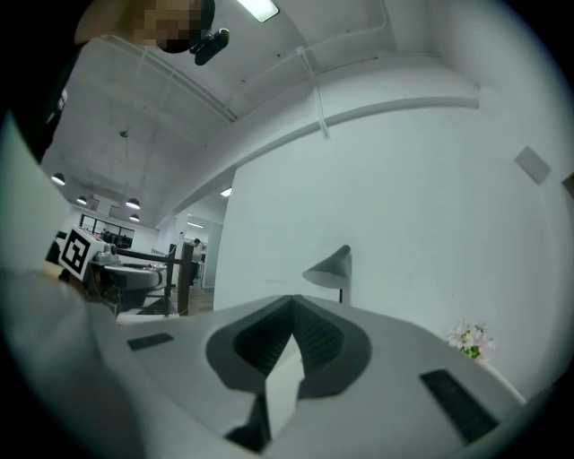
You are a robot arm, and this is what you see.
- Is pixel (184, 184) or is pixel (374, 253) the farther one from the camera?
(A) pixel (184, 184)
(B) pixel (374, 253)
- A
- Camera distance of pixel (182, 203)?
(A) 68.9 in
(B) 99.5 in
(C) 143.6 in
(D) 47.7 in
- B
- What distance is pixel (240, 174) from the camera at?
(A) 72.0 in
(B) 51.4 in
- B
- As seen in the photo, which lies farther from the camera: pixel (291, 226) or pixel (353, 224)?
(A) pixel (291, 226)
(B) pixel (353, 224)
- A
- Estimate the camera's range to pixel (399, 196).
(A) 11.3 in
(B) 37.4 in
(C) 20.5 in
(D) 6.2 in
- C
